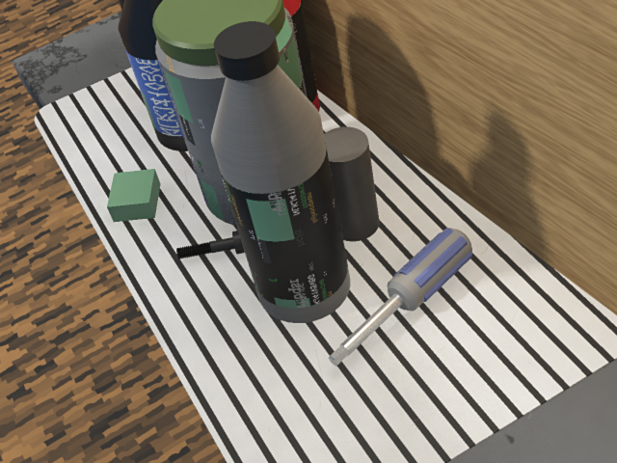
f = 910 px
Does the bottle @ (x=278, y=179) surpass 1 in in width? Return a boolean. true
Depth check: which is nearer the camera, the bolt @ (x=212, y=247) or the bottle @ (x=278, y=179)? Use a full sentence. Of the two, the bolt @ (x=212, y=247) and the bottle @ (x=278, y=179), the one nearest the camera is the bottle.
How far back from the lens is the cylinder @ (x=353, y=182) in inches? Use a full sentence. Measured from the camera, the cylinder @ (x=353, y=182) is 21.7 in away.
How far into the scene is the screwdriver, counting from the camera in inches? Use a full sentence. The screwdriver is at a depth of 20.9 in.
